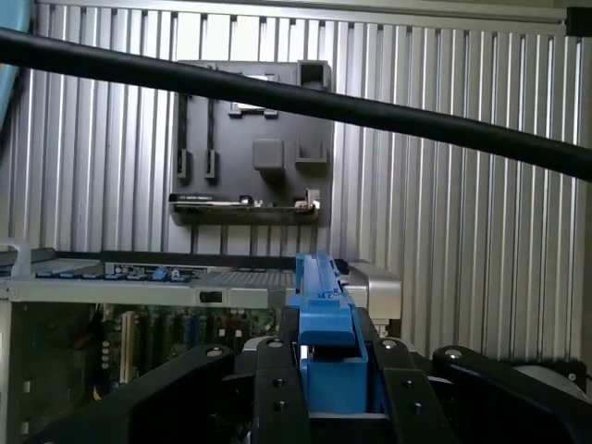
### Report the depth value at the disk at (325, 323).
117 millimetres

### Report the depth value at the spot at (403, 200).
496 millimetres

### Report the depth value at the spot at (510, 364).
494 millimetres

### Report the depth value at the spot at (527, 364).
497 millimetres

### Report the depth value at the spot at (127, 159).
479 millimetres

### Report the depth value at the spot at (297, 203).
408 millimetres

